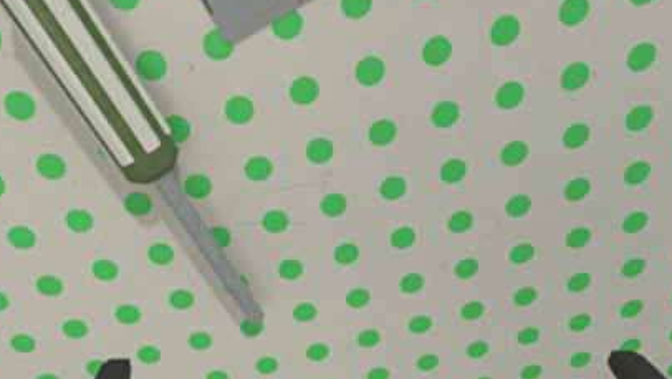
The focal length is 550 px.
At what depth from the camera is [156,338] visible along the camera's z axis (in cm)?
22.0

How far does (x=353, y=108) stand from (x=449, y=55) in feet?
0.117

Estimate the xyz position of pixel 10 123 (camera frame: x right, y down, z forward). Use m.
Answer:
(-0.108, -0.022, 0.171)

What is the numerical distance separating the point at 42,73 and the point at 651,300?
0.260m

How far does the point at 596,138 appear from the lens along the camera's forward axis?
0.215 metres

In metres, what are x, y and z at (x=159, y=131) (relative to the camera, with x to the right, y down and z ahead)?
(-0.055, -0.018, 0.167)

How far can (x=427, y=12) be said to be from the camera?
0.182 metres

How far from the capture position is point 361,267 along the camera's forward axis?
22.2 cm

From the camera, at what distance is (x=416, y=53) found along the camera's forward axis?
188 millimetres

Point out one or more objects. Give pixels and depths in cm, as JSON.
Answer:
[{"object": "screwdriver", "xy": [105, 93], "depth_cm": 15.4}]

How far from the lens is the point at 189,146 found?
186 millimetres

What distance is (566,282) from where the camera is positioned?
0.801ft

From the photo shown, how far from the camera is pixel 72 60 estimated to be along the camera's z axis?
0.484ft

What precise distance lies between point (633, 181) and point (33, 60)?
220mm
